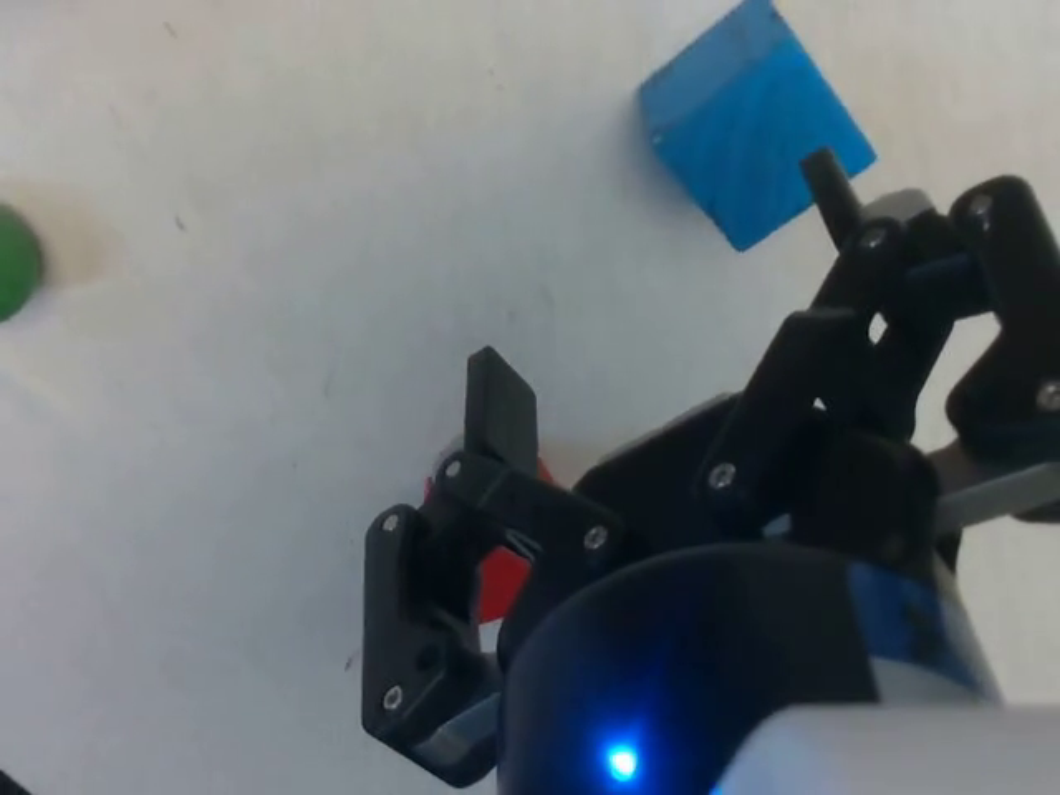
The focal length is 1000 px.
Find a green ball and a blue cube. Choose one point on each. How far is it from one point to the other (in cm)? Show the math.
Green ball: at (20, 247), depth ≈ 35.0 cm
Blue cube: at (741, 106), depth ≈ 29.1 cm
Offset across the image ≈ 23.8 cm
Depth offset = 35.0 - 29.1 = 5.9 cm
Distance = sqrt(offset across the image^2 + depth offset^2) = sqrt(23.8^2 + 5.9^2) = 24.5 cm
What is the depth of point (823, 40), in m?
0.329
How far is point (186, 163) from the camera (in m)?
0.352
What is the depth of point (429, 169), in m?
0.354
